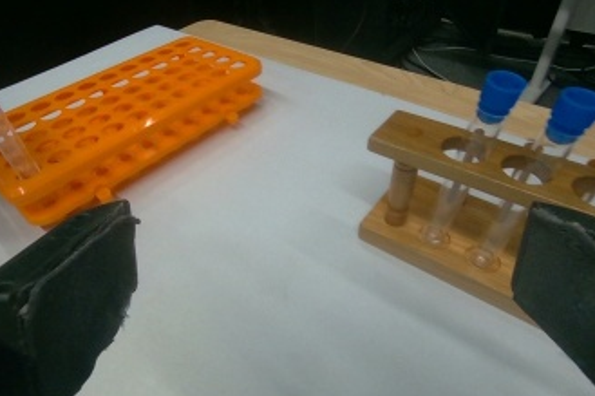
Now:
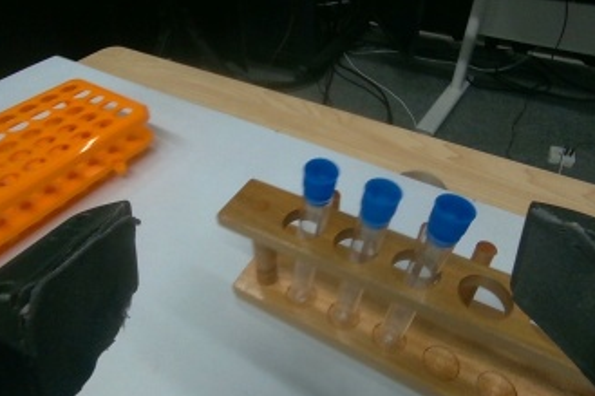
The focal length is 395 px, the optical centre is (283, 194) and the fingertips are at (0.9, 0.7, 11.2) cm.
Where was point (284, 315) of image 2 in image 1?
[416, 256]
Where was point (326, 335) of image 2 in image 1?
[464, 276]
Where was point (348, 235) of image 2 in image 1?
[511, 164]
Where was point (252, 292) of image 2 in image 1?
[380, 232]
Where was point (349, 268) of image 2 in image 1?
[522, 187]
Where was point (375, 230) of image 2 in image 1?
[562, 146]
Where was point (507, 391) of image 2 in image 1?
out of view
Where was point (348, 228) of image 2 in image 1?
[513, 155]
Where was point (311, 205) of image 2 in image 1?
[486, 120]
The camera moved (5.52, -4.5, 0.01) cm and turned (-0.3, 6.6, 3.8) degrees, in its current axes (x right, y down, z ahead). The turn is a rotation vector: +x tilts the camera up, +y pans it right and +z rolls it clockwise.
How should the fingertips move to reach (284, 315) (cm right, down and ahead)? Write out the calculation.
Same point in image 1: (416, 256)
Lens distortion: small
Corrected for the turn = (416, 256) rotated by (0.3, -6.6, -3.8) degrees = (371, 245)
Shift in x = 371 - 284 = 87 px
Pixels from centre = 371 - 283 = 88 px
Depth = (focal length × move right - pixels from centre × move ahead) / shift = (395 × 5.52 - 88 × 0.01) / 87 = (2180.4 - 0.88) / 87 = 2179.52 / 87 = 25.1 cm
Right of the camera = (x - centre x) × depth / focal length = (284 - 283) × 25.1 / 395 = 0.1 cm
Down from the camera = (y - centre y) × depth / focal length = (315 - 194) × 25.1 / 395 = 7.7 cm
Offset = (right, down, depth) - fingertips = (0.1, 7.7, 25.1) - (0.9, 0.7, 11.2) = (-0.8, 7.0, 13.9) cm
Would closing now pinch that exact spot? no
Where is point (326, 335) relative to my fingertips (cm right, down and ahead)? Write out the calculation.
Same point in image 1: (464, 276)
Lens distortion: small
Corrected for the turn = (464, 276) rotated by (0.3, -6.6, -3.8) degrees = (416, 260)
Shift in x = 416 - 326 = 90 px
Pixels from centre = 416 - 283 = 133 px
Depth = (focal length × move right - pixels from centre × move ahead) / shift = (395 × 5.52 - 133 × 0.01) / 90 = (2180.4 - 1.33) / 90 = 2179.07 / 90 = 24.2 cm
Right of the camera = (x - centre x) × depth / focal length = (326 - 283) × 24.2 / 395 = 2.6 cm
Down from the camera = (y - centre y) × depth / focal length = (335 - 194) × 24.2 / 395 = 8.6 cm
Offset = (right, down, depth) - fingertips = (2.6, 8.6, 24.2) - (0.9, 0.7, 11.2) = (1.7, 7.9, 13.0) cm
Would closing now pinch that exact spot? no
